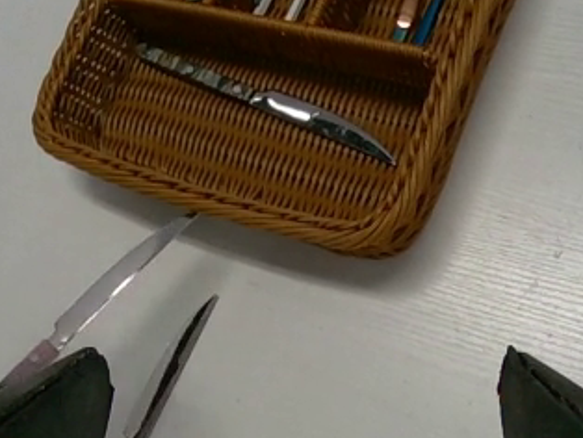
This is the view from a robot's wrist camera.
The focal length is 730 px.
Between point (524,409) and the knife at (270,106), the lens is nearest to point (524,409).
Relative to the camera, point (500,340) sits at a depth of 41.0 cm.
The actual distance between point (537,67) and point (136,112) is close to 29.0 cm.
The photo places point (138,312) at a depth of 51.2 cm.
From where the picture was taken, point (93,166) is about 49.5 cm away.
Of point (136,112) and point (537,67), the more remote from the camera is point (136,112).
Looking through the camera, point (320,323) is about 45.7 cm away.
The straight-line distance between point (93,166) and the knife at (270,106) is 12.5 cm.
